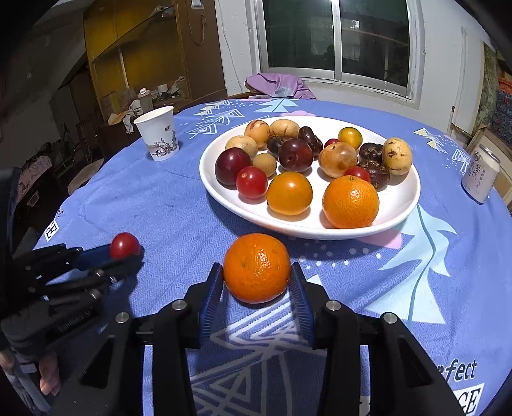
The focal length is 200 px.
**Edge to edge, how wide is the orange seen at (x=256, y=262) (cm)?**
4.1cm

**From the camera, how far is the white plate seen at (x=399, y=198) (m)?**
0.167m

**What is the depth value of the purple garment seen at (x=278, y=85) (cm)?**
89.6cm

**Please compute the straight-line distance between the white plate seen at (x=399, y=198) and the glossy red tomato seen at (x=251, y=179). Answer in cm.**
15.4cm

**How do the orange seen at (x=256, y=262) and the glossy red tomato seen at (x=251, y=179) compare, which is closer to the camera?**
the orange

